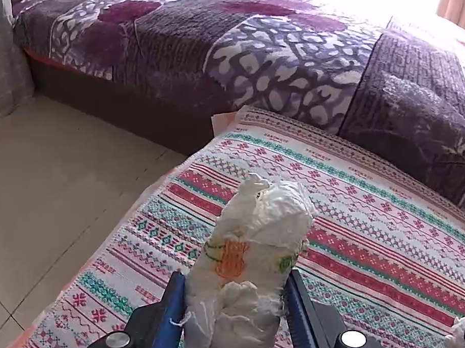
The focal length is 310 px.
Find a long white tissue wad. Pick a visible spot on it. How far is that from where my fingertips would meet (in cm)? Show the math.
Where the fingertips would meet: pixel (235, 286), depth ≈ 13.1 cm
Long white tissue wad: pixel (234, 284), depth ≈ 10.1 cm
Ahead = object depth - fingertip depth = 10.1 - 13.1 = -3.0 cm
Right of the fingertips ≈ 0.0 cm
Down from the fingertips ≈ -0.8 cm
Total distance = √(ahead² + right² + down²) = √((-3.0)² + 0.0² + (-0.8)²) = 3.1 cm
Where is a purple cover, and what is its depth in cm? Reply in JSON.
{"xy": [231, 36], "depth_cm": 56.9}
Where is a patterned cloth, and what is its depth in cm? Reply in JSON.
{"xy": [401, 261], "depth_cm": 34.6}
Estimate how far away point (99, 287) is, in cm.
30.4
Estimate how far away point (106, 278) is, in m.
0.31
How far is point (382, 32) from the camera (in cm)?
70.2
